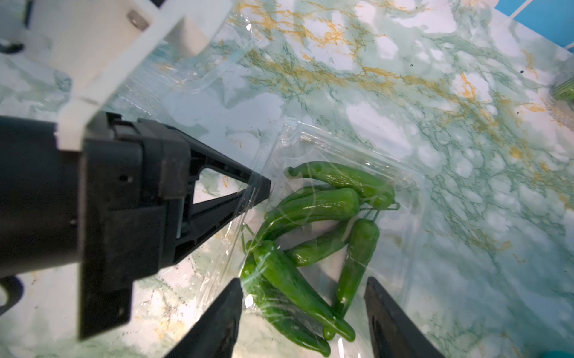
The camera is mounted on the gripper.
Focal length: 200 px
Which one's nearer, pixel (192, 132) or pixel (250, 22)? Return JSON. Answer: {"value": "pixel (192, 132)"}
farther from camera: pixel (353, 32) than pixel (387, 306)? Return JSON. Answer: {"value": true}
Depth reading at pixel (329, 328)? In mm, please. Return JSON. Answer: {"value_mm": 167}
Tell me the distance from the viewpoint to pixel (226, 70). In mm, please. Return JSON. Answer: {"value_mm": 239}
